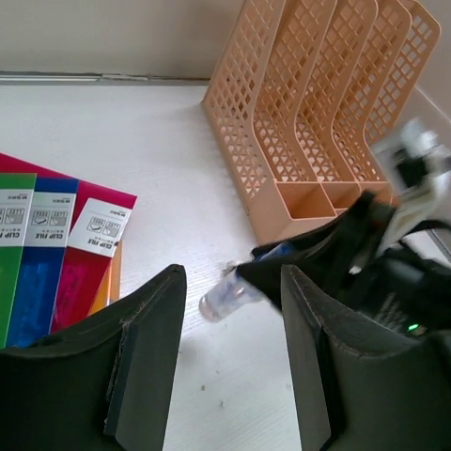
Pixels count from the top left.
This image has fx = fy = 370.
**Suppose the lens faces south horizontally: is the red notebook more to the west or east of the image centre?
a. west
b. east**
b.

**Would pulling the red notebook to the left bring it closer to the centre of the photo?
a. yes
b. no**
b.

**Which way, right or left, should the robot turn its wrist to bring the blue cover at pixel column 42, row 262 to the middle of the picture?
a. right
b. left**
b.

